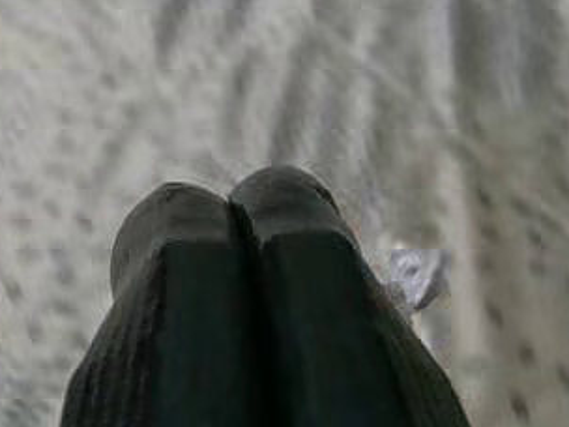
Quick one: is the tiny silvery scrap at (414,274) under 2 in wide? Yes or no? yes
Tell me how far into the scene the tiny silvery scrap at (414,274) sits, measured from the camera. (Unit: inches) around 10.5 in
